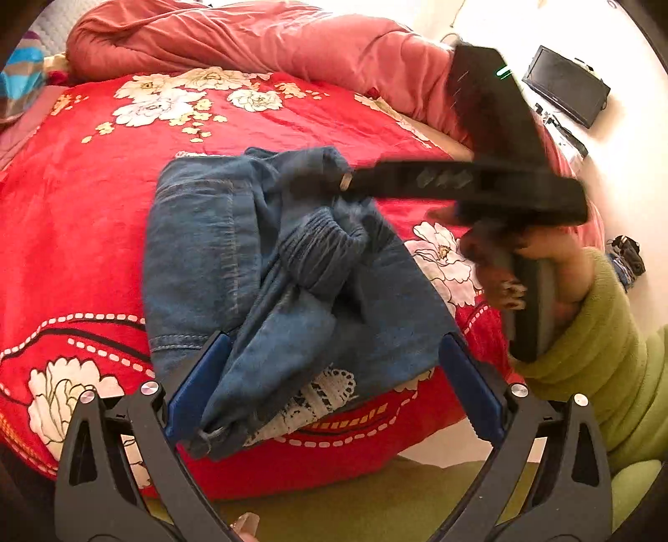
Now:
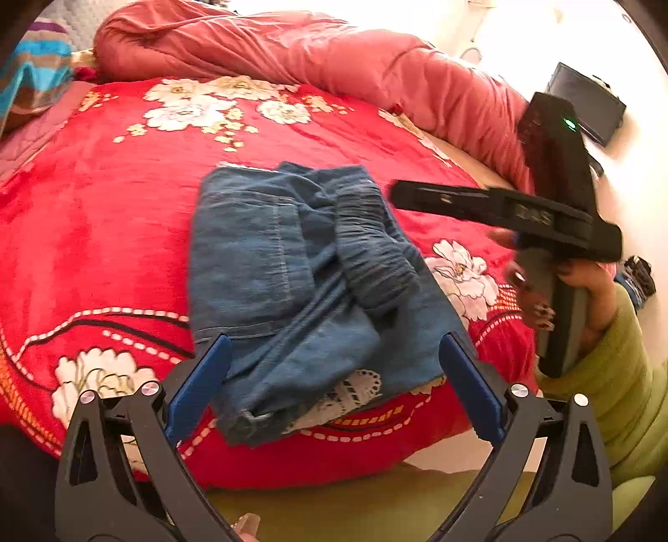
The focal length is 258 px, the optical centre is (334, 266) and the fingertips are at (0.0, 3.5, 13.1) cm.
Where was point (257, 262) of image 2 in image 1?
[209, 262]
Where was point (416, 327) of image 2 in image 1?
[395, 318]
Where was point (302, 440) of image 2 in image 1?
[275, 448]
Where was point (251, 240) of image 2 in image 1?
[203, 236]
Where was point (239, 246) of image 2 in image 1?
[192, 244]
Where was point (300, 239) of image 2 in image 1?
[255, 231]
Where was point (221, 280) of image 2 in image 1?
[173, 282]
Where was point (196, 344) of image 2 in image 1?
[153, 352]
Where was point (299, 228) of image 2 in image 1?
[254, 219]
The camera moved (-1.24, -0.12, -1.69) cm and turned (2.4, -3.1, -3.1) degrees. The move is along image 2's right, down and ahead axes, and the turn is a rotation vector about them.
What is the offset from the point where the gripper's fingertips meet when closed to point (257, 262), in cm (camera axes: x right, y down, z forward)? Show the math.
In image 1: (209, 262)
Lens distortion: too large to triangulate
Depth ≈ 13.7 cm
Right of the camera = (x − centre x) × depth / focal length = (257 − 334) × 13.7 / 258 = -4.1 cm
Down from the camera = (y − centre y) × depth / focal length = (262 − 266) × 13.7 / 258 = -0.2 cm
Offset = (right, down, depth) − fingertips = (-4.1, -0.2, 13.7) − (0.0, 3.5, 13.1) = (-4.1, -3.7, 0.6) cm
Would closing now pinch that exact spot? no
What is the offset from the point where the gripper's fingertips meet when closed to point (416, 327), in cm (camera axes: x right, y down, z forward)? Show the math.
In image 1: (395, 318)
Lens distortion: small
Corrected for the turn = (395, 318) rotated by (-2.4, 3.1, 3.1) degrees = (407, 334)
Disparity in x = 407 − 416 = -9 px, too small to triangulate
Depth ≈ 18.2 cm
Right of the camera ≈ 6.2 cm
Down from the camera ≈ 4.6 cm
Offset = (right, down, depth) − fingertips = (6.2, 4.6, 18.2) − (0.0, 3.5, 13.1) = (6.2, 1.1, 5.1) cm
Would closing now pinch that exact spot? no
